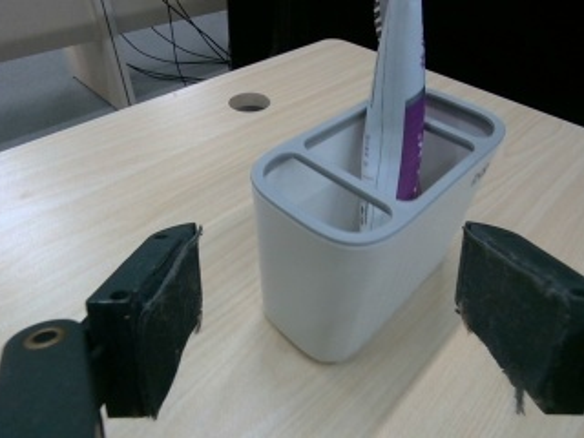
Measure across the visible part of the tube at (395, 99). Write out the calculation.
True size ≈ 2.8 cm
Endpoints: (371, 98), (424, 101)
Size in pixels = √((424 - 371)² + (101 - 98)²) = 53 px
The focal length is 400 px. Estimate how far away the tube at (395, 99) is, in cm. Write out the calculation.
Depth = focal length · true size / size in pixels = 400 · 2.8 / 53 = 21.1 cm
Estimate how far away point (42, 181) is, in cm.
35.1
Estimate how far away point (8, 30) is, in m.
1.239
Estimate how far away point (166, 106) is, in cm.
45.9
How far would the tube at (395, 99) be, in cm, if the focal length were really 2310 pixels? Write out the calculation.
Depth = focal length · true size / size in pixels = 2310 · 2.8 / 53 = 122.0 cm
